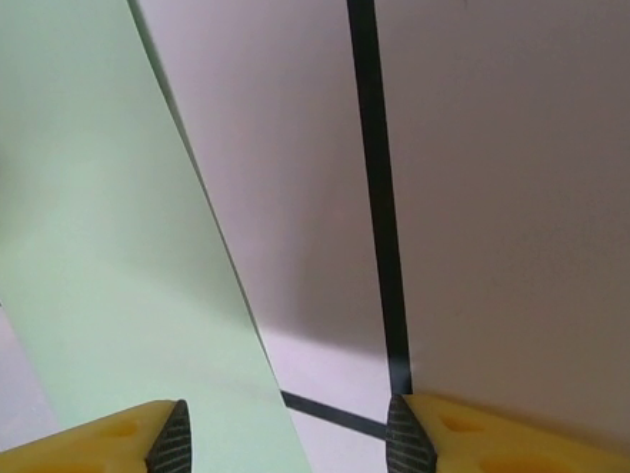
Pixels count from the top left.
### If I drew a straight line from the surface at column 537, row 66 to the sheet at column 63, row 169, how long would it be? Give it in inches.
The actual distance between the surface at column 537, row 66 and the sheet at column 63, row 169 is close to 4.0 in.

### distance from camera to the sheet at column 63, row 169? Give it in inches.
From where the picture was taken, the sheet at column 63, row 169 is about 4.9 in away.

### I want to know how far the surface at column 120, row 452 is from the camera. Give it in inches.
The picture puts the surface at column 120, row 452 at a depth of 2.8 in.

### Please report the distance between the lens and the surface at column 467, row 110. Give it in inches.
Seen from the camera, the surface at column 467, row 110 lies at a depth of 2.8 in.

